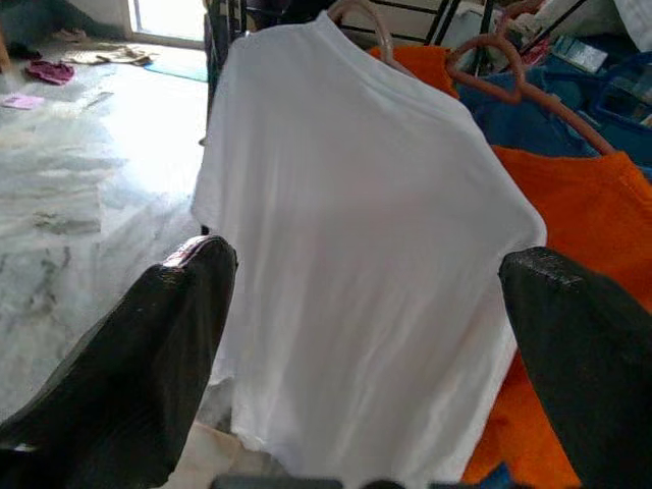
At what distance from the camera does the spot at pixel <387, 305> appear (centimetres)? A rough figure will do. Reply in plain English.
Along the camera's viewing axis, the spot at pixel <387, 305> is 38 cm out.
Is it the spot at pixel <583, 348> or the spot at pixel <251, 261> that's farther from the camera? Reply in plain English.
Checking the spot at pixel <583, 348> against the spot at pixel <251, 261>, the farther from the camera turns out to be the spot at pixel <251, 261>.
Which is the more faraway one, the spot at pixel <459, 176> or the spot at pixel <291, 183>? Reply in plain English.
Between the spot at pixel <459, 176> and the spot at pixel <291, 183>, the object deeper in the scene is the spot at pixel <291, 183>.
